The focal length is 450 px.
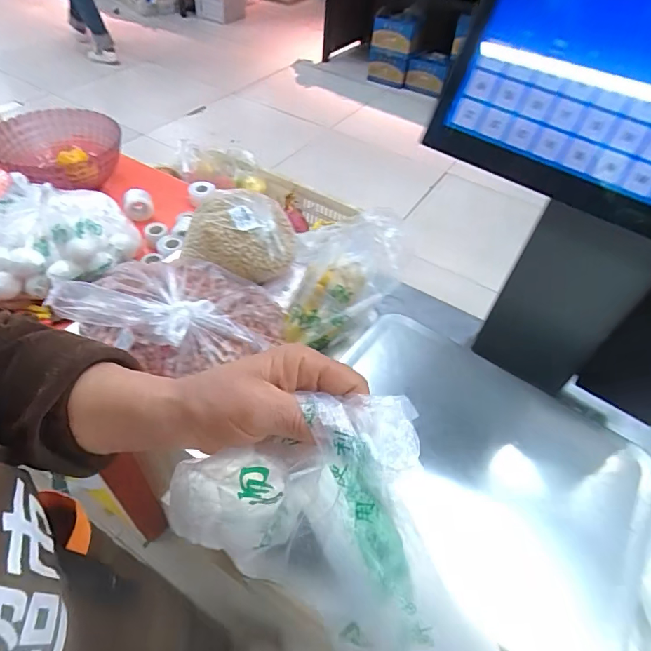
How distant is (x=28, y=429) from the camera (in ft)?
0.969

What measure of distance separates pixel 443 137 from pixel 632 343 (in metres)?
0.346

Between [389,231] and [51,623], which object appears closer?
[51,623]

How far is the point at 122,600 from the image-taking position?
1.523ft

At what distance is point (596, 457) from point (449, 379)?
0.637 ft

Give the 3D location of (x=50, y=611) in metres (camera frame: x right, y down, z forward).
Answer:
(-0.162, 0.168, 0.265)

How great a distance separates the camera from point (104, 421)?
29.4 centimetres

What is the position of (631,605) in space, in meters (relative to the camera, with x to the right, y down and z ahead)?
(0.302, 0.277, 0.445)

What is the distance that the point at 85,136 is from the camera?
1.060 meters

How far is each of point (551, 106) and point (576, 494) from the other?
0.414m

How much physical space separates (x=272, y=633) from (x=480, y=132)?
1.168 meters

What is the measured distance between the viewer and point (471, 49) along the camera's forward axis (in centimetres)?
38.6

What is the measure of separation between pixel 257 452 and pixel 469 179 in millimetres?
2746

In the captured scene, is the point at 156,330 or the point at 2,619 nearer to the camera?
the point at 2,619

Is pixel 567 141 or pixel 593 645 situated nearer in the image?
pixel 567 141

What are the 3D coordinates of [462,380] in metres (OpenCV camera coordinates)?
(0.187, 0.075, 0.616)

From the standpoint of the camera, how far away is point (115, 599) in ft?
1.463

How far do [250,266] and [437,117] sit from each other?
14.02 inches

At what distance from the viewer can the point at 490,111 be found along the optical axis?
389 mm

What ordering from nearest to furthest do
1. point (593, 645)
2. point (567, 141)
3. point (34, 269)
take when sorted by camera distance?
point (567, 141)
point (593, 645)
point (34, 269)

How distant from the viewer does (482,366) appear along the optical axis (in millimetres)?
621

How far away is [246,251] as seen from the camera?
2.203 feet

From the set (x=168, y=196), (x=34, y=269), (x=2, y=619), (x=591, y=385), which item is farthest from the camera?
(x=168, y=196)
